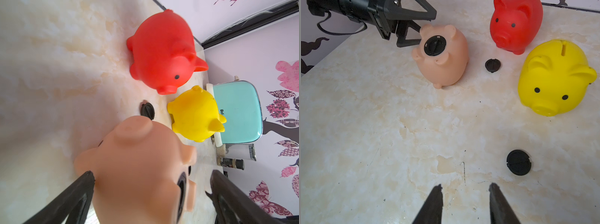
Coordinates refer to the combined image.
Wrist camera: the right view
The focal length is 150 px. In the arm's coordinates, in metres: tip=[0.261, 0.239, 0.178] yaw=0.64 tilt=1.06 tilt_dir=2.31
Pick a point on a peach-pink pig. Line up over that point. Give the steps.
Peach-pink pig: at (448, 57)
Going straight down, the gripper lands at: (484, 207)
Error right in the image ≈ -0.044 m
Error up in the image ≈ 0.209 m
Image right, in the arm's axes = (cos(yaw), sin(yaw)) = (cos(0.64), sin(0.64)) = (0.802, 0.597)
Image up, in the arm's axes = (-sin(yaw), cos(yaw)) = (-0.597, 0.802)
Move = error right · image right + error up · image up = -0.044 · (0.802, 0.597) + 0.209 · (-0.597, 0.802) = (-0.160, 0.141) m
Goal = tip + move = (0.261, 0.239) + (-0.160, 0.141) = (0.101, 0.380) m
Length of the move = √((-0.160)² + 0.141²) = 0.213 m
Lined up already (within 0.02 m)? 0.213 ≥ 0.02, so no
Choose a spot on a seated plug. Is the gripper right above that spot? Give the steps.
Seated plug: at (435, 45)
Going straight down, the gripper lands at: (484, 207)
Error right in the image ≈ -0.070 m
Error up in the image ≈ 0.239 m
Image right, in the arm's axes = (cos(yaw), sin(yaw)) = (cos(0.64), sin(0.64)) = (0.802, 0.597)
Image up, in the arm's axes = (-sin(yaw), cos(yaw)) = (-0.597, 0.802)
Move = error right · image right + error up · image up = -0.070 · (0.802, 0.597) + 0.239 · (-0.597, 0.802) = (-0.199, 0.150) m
Goal = tip + move = (0.261, 0.239) + (-0.199, 0.150) = (0.062, 0.389) m
Length of the move = √((-0.199)² + 0.150²) = 0.249 m
Lined up (within 0.02 m)? 0.249 ≥ 0.02, so no
